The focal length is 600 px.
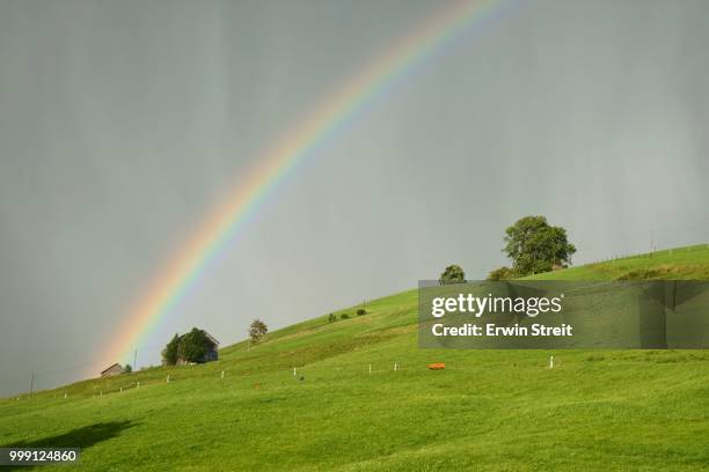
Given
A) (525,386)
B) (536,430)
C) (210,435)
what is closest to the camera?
(536,430)

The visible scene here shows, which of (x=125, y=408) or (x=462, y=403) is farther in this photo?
(x=125, y=408)

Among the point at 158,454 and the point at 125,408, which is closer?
the point at 158,454

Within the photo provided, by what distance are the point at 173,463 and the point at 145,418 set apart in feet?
51.7

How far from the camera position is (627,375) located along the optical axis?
47844mm

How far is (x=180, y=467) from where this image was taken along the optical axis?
3297 centimetres

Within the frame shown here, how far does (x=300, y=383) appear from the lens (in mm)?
63375

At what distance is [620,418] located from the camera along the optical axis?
3266 centimetres

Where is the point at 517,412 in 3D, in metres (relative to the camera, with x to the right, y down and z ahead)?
(10.21, 11.08, 37.81)

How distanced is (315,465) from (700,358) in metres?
39.0

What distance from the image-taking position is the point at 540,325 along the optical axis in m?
75.1

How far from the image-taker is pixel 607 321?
73312 millimetres

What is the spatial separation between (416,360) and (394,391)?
898 inches

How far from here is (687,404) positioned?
33.7 m

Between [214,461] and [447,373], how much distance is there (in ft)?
102

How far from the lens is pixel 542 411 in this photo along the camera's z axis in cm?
3653

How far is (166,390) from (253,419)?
110ft

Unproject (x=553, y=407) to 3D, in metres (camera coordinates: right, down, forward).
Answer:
(12.17, 10.54, 36.94)

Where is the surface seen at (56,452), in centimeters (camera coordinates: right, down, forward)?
(-2027, 1476, 4097)

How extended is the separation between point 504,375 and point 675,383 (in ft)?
52.0

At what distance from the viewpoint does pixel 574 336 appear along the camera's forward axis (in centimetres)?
7031

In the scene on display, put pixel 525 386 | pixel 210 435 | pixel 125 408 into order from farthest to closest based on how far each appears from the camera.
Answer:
pixel 125 408 > pixel 525 386 > pixel 210 435

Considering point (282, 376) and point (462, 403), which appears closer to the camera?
point (462, 403)
